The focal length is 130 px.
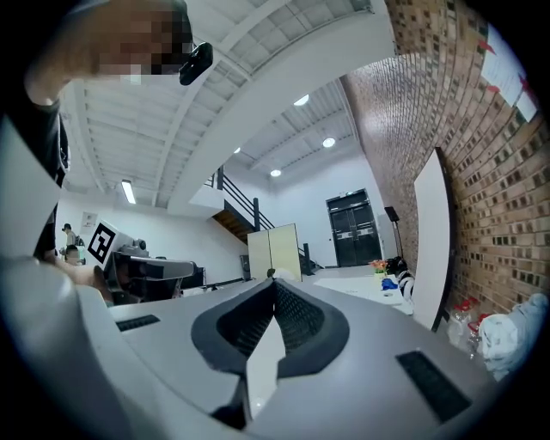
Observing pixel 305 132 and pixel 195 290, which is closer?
pixel 195 290

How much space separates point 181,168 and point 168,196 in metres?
1.493

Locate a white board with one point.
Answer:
(430, 250)

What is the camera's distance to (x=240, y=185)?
19.945 ft

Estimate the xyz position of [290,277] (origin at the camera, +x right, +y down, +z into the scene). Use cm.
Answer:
(33.7, 139.3, 276.4)

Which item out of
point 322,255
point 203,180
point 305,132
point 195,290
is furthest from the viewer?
point 322,255

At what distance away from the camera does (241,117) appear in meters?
1.138

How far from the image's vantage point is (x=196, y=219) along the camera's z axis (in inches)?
167.40

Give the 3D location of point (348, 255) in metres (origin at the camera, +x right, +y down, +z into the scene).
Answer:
(3.267, 1.771, 5.175)

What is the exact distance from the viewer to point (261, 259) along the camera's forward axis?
3.795m

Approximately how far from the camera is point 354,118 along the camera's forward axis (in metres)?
3.618

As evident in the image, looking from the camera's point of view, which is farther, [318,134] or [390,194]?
[318,134]

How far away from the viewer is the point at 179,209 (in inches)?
127.24

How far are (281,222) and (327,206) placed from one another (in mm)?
2731

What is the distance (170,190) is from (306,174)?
248.04 inches

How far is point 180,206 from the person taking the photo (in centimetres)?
309.4

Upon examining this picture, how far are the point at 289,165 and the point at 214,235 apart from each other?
18.852 feet

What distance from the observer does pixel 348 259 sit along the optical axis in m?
5.157
